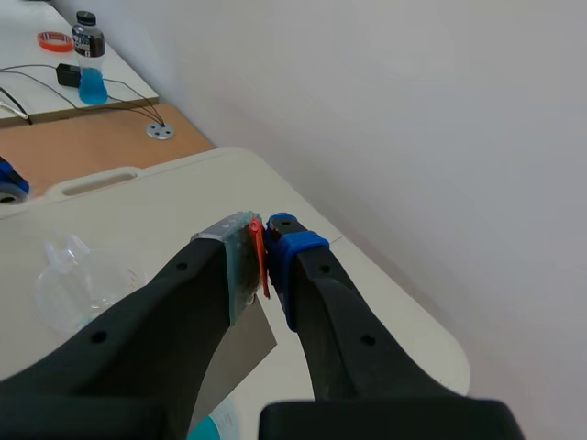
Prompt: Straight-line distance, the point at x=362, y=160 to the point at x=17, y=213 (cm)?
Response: It's about 54.6 cm.

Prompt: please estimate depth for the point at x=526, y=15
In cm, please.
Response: Estimated at 44.4 cm.

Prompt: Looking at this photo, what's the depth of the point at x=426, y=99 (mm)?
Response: Maybe 566 mm.

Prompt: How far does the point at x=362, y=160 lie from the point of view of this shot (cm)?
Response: The depth is 69.3 cm.

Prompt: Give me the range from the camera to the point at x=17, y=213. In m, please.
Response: Roughly 0.441 m from the viewpoint.

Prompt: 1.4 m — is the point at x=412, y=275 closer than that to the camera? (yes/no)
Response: yes

